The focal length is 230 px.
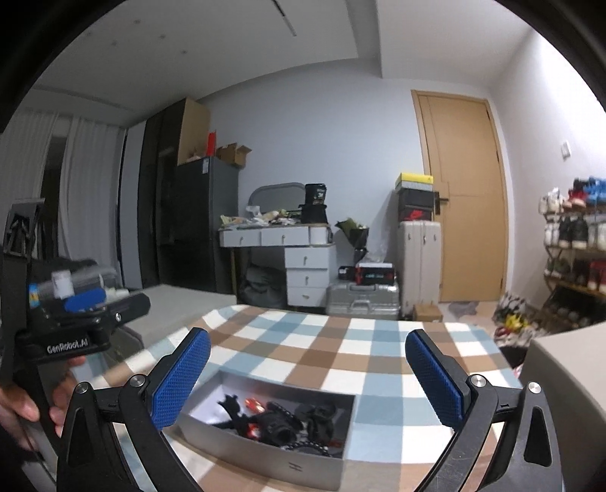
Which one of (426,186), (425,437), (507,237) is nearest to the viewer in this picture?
(425,437)

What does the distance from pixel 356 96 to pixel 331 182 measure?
1.00 metres

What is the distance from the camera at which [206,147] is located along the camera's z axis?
231.0cm

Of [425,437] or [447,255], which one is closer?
[425,437]

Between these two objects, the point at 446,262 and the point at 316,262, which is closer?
the point at 316,262

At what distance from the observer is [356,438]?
0.709 feet

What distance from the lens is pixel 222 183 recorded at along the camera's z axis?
80.57 inches

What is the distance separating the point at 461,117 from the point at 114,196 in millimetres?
4295

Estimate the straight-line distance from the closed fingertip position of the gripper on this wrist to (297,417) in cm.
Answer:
17.1

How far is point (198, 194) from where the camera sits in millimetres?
1921

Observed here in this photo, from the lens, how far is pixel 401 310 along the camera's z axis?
5.164 feet

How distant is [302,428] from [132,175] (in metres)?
3.32

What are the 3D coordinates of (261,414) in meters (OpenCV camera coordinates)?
(-0.053, 0.170, 0.215)

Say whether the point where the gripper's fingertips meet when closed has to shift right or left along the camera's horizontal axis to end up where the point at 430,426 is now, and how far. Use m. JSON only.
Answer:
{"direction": "right", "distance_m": 0.153}

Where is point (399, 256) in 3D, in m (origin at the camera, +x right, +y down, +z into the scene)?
(0.703, -0.045, 1.721)

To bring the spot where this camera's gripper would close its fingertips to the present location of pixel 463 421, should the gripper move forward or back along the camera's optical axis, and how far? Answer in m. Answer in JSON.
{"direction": "back", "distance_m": 0.082}

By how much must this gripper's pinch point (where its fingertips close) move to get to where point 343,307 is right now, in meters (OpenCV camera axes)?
(0.220, 0.260, 1.355)

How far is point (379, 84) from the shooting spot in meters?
1.82

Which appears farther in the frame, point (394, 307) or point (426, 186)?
point (426, 186)

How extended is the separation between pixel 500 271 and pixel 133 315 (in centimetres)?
259.8

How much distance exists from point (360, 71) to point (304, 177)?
1.39 metres

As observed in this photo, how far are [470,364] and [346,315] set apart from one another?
1.16 metres

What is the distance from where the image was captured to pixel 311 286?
5.893 ft

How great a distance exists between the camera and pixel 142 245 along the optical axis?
2320mm

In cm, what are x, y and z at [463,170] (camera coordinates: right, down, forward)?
(146.8, -87.8, 174.4)

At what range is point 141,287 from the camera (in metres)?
2.42

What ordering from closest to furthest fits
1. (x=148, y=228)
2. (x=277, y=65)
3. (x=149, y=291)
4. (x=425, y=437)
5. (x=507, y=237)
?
(x=425, y=437) < (x=149, y=291) < (x=507, y=237) < (x=277, y=65) < (x=148, y=228)
